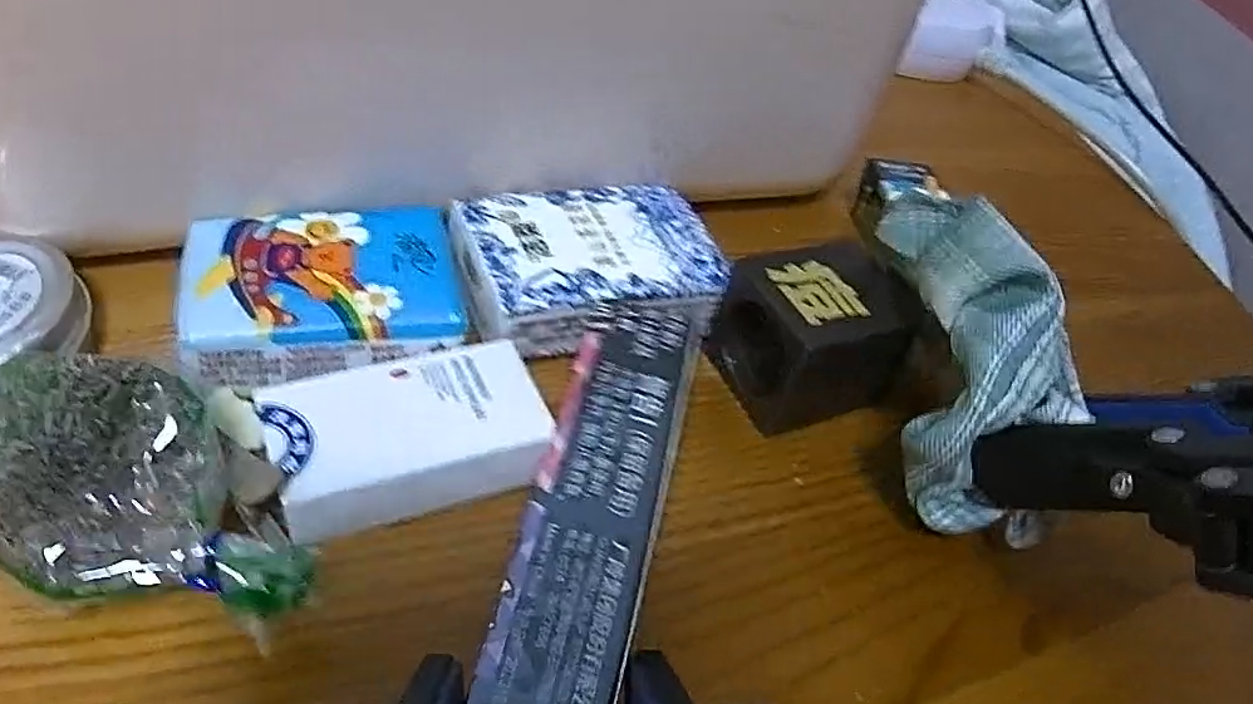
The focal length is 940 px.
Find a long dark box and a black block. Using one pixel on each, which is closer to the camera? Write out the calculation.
Long dark box: at (598, 521), depth ≈ 16.3 cm
Black block: at (812, 338), depth ≈ 19.8 cm
Compare the depths: 16.3 < 19.8
Closer: long dark box
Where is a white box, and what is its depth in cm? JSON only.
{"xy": [411, 433], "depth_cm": 18.7}
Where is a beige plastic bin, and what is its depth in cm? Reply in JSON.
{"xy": [411, 19], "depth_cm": 18.5}
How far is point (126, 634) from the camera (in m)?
0.17
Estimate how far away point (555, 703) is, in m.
0.14
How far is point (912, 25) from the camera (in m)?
0.23
